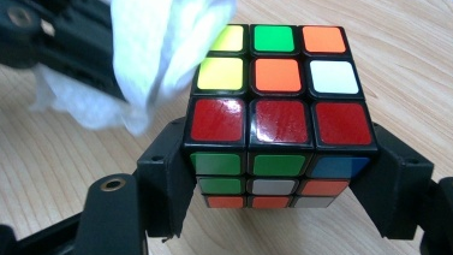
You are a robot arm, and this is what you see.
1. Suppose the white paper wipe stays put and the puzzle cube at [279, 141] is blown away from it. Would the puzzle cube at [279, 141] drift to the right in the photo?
yes
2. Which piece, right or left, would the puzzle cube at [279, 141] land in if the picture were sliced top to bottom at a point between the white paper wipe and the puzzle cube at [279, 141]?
right
